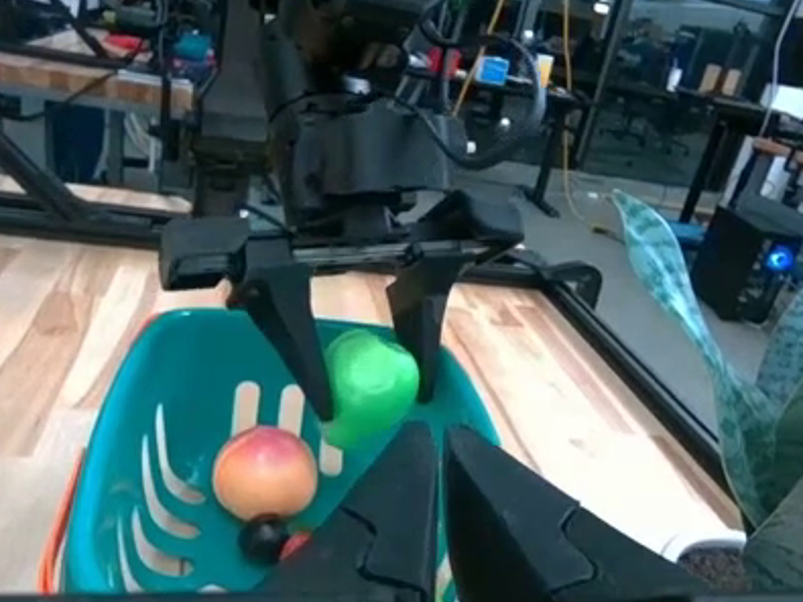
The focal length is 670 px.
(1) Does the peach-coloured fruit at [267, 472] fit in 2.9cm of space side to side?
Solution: no
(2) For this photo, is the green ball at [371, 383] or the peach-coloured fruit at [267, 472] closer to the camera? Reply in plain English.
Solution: That's the green ball.
